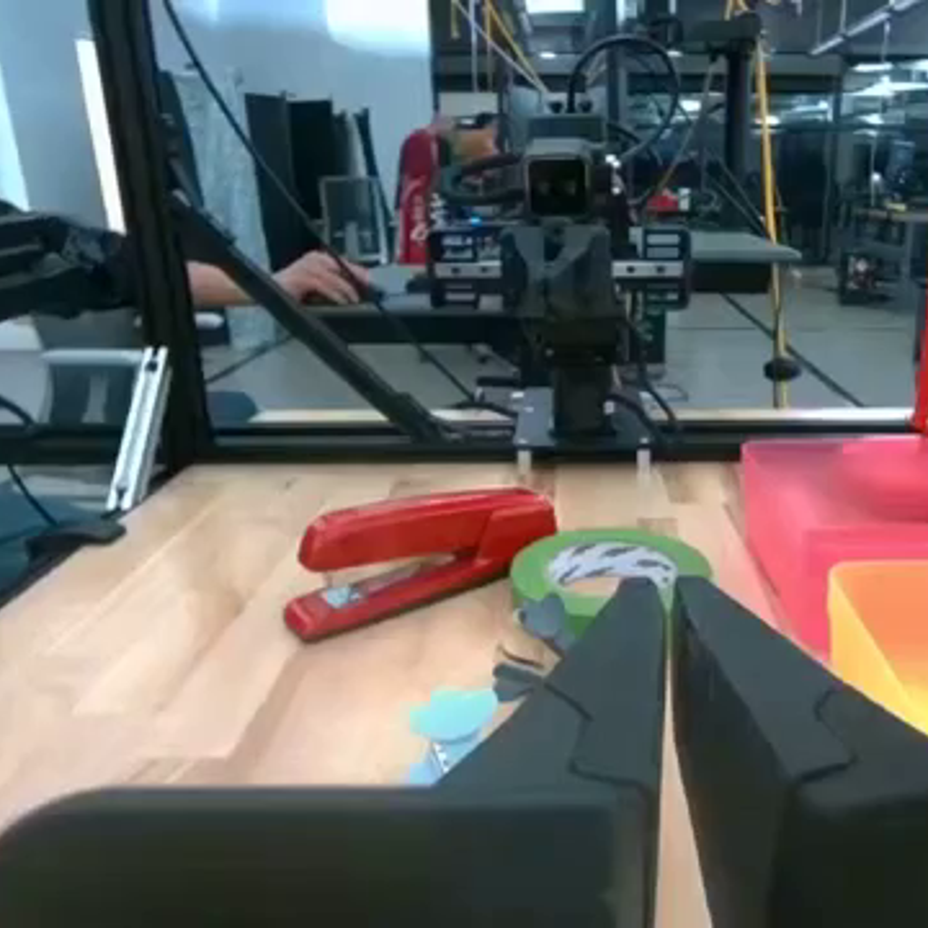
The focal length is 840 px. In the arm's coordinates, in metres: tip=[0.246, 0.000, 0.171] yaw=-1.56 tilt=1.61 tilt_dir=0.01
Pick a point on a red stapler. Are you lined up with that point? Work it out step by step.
Red stapler: at (473, 529)
Where the gripper would land if lowered vertically: below the picture
Offset right in the picture ≈ -0.081 m
Offset up in the picture ≈ 0.387 m
Picture right, in the arm's axes = (cos(yaw), sin(yaw)) = (cos(-1.56), sin(-1.56)) = (0.011, -1.000)
Picture up, in the arm's axes = (-sin(yaw), cos(yaw)) = (1.000, 0.011)
Move = offset right × picture right + offset up × picture up = -0.081 × (0.011, -1.000) + 0.387 × (1.000, 0.011) = (0.386, 0.085) m
Goal = tip + move = (0.246, 0.000) + (0.386, 0.085) = (0.632, 0.085) m
Length of the move = √(0.386² + 0.085²) = 0.395 m
Lined up (within 0.02 m)? 0.395 ≥ 0.02, so no
